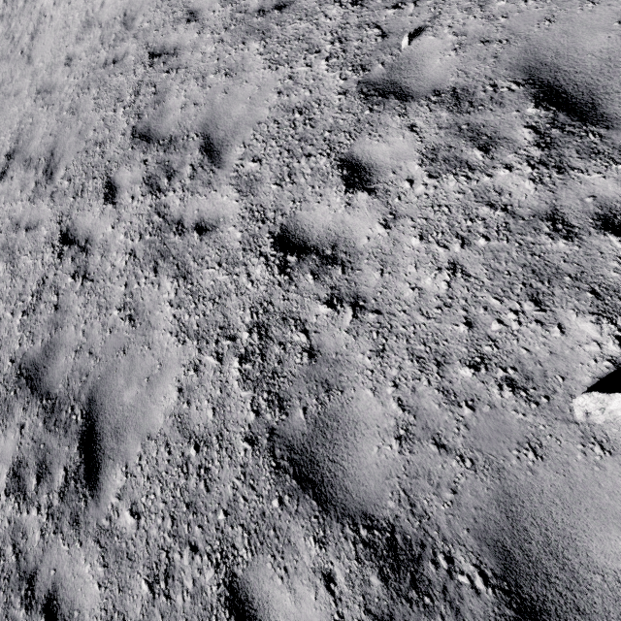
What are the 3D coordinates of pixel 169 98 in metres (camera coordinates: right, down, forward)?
(-2.45, -3.68, 5.38)

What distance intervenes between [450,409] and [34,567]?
4.27 m

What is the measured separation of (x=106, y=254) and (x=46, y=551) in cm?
356

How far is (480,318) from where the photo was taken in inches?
97.0

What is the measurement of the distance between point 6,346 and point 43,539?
2936 mm

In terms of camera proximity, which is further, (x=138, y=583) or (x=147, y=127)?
(x=147, y=127)

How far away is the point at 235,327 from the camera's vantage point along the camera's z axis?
3.30 m

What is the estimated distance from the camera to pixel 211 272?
3.69m

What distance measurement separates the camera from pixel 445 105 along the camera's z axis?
3250 millimetres

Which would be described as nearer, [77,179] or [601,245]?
[601,245]

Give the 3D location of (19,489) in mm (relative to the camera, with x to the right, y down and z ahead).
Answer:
(-3300, 2033, 3525)

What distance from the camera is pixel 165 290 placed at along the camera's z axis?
152 inches

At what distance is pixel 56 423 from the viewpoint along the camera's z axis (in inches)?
146

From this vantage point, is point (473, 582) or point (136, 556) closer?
point (473, 582)

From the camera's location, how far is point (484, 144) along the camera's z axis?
2.95m

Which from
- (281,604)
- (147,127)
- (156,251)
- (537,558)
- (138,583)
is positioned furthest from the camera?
(147,127)

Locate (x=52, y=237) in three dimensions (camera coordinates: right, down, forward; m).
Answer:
(-4.36, -1.24, 5.25)

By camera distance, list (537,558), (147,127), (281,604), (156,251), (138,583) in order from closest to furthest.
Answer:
1. (537,558)
2. (281,604)
3. (138,583)
4. (156,251)
5. (147,127)

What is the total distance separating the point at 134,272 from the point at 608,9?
231 inches

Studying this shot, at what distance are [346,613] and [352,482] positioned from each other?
0.78m

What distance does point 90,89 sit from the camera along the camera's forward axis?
6.71 metres

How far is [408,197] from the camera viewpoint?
305cm

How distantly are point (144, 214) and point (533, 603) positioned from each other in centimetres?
557
